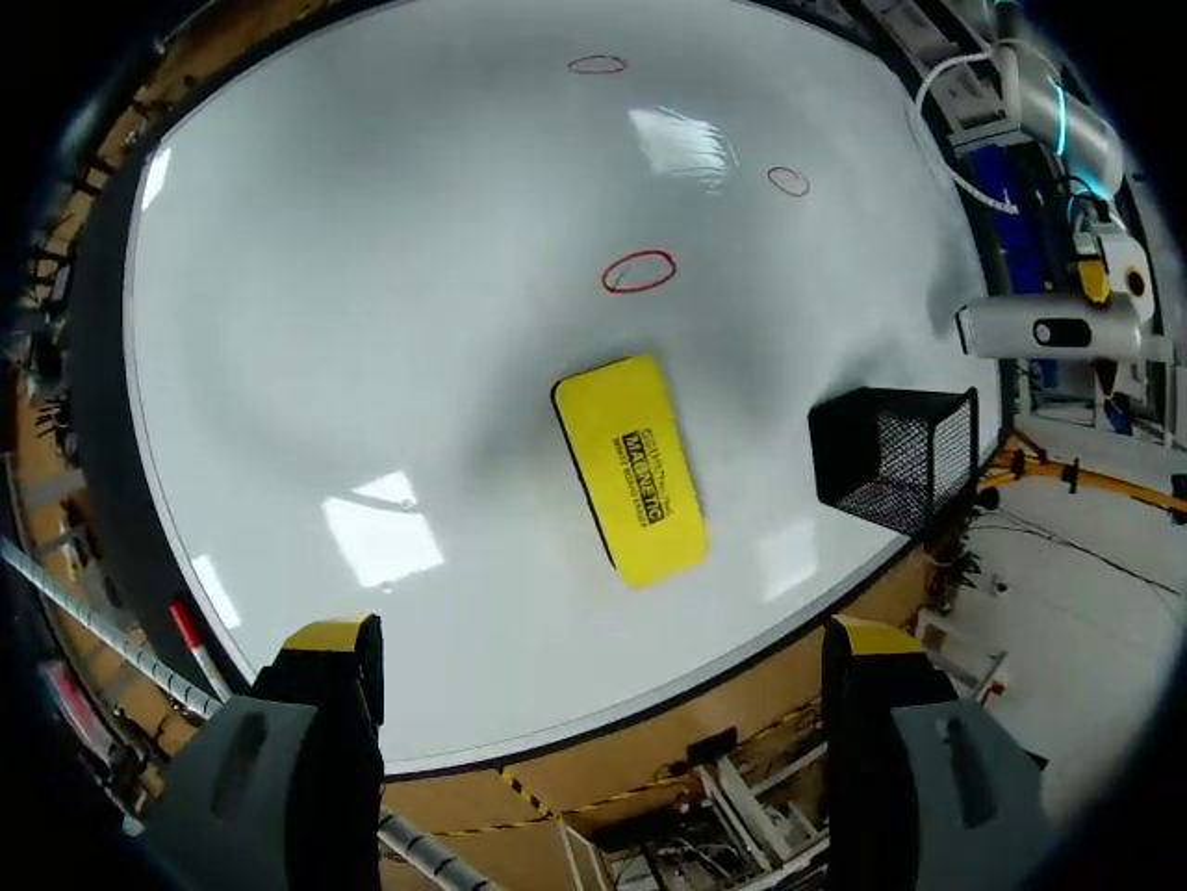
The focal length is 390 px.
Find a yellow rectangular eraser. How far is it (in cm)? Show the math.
Pixel: (616, 413)
Edge pixels: (584, 489), (683, 456)
Apparent size = √((683 - 584)² + (489 - 456)²) = 104 px
Actual size ≈ 4.9 cm
Depth = focal length · actual size / apparent size = 390 · 4.9 / 104 = 18.4 cm
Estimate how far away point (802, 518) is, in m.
0.24
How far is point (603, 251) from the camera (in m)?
0.18
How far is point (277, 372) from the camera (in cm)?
15.1
